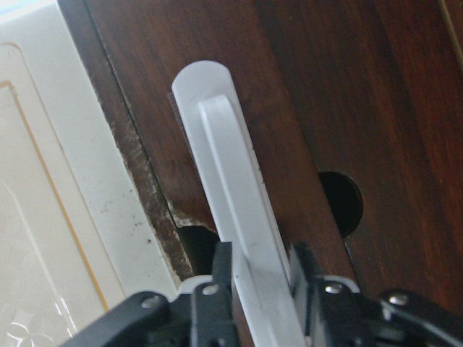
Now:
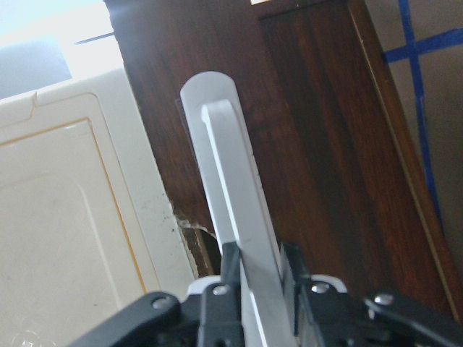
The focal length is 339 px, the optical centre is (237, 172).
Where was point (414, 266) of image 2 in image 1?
out of view
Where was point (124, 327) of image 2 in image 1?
on the gripper
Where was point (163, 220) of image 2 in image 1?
[133, 228]
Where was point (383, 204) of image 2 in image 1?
[455, 189]
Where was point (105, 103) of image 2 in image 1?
[33, 58]
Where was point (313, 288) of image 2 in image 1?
on the gripper
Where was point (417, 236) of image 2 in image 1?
out of view
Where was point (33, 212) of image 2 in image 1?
out of view
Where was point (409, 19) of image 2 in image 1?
out of view
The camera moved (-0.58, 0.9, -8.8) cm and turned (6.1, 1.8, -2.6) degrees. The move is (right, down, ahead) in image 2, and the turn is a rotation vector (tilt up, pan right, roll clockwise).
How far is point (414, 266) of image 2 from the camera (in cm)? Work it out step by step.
Match in image 1: out of view, so can't triangulate
Depth by eye ≈ 27.7 cm
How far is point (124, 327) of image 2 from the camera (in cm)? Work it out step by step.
Match in image 1: it moves with the camera, so can't triangulate
Depth by eye ≈ 9.1 cm
